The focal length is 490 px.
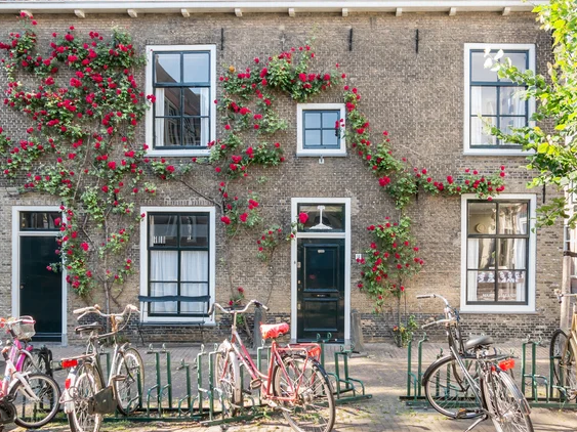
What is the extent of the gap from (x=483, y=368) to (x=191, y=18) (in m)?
8.34

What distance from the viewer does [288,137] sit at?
9.72m

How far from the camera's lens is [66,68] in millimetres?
9696

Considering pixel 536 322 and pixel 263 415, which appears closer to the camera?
pixel 263 415

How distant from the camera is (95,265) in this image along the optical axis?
380 inches

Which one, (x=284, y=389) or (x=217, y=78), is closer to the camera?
(x=284, y=389)

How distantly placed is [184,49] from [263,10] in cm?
176

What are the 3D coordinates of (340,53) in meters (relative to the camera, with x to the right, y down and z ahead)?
(1.04, -3.23, 9.71)

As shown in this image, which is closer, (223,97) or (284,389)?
(284,389)

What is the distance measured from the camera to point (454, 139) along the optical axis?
9670 millimetres

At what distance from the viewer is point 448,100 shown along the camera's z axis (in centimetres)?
970

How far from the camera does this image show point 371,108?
9.70 metres

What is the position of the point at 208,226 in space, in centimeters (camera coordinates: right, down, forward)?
(-161, 22, 979)

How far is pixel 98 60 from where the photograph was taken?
31.2 feet

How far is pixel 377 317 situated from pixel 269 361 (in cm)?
483

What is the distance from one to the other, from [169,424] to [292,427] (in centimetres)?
133

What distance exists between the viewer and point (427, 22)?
9.69m

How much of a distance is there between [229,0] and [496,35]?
530 centimetres

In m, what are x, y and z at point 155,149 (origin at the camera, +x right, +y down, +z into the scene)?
(-2.70, -1.34, 9.83)

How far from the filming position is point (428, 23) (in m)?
9.69

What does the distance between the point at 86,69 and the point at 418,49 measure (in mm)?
6534
